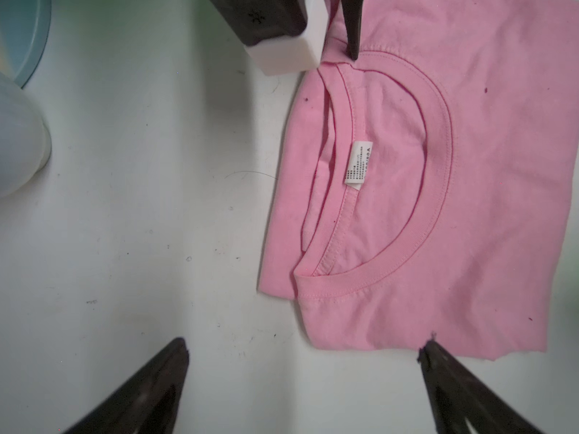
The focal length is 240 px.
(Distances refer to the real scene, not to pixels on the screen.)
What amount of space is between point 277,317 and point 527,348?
0.685 feet

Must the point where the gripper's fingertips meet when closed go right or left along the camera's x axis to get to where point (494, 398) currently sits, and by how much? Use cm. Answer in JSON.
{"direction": "right", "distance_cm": 5.0}

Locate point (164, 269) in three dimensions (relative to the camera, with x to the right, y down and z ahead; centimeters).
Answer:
(-11.8, 4.7, 24.1)

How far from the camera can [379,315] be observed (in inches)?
7.97

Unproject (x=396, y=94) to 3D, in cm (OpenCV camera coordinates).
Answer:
(8.8, -9.3, 19.0)

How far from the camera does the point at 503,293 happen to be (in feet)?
0.610

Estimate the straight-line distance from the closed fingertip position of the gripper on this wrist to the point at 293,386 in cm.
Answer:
15.7

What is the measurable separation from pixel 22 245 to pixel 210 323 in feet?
0.693

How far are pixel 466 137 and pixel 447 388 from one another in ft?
0.593

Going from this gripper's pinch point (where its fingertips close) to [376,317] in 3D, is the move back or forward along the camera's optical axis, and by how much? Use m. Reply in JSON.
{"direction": "forward", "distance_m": 0.107}

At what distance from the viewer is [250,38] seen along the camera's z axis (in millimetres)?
104

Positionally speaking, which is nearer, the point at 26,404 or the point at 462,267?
the point at 462,267

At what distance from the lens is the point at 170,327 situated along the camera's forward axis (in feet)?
0.793

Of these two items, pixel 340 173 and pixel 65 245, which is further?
pixel 65 245

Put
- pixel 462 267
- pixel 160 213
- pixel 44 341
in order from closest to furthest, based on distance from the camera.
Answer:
pixel 462 267, pixel 160 213, pixel 44 341

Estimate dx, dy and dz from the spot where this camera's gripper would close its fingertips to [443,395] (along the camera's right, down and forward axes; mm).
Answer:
(46, 9, -15)

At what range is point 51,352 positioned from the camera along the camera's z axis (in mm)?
267

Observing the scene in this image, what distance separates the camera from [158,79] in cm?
23.8

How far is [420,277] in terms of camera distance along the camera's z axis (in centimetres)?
19.6

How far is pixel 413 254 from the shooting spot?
0.196 meters

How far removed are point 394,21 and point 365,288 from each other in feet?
0.688

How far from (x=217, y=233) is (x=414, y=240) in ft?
0.570

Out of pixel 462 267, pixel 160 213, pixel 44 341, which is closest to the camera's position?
pixel 462 267

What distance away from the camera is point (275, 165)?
0.220 m

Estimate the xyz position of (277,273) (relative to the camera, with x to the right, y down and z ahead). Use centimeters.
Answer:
(-1.0, 4.7, 21.8)

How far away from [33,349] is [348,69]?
398mm
